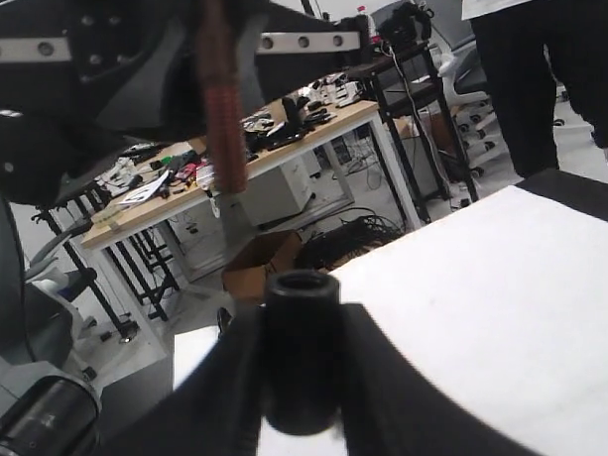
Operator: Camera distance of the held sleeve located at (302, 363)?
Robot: approx. 10.6 centimetres
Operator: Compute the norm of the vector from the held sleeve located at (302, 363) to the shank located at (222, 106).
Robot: approx. 6.5 centimetres
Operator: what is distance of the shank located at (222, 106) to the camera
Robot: approx. 12.2 centimetres
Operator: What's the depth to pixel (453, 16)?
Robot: approx. 236.4 centimetres
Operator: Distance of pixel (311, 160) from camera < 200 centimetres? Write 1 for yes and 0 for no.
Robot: 0
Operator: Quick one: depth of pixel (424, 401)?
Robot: approx. 7.7 centimetres
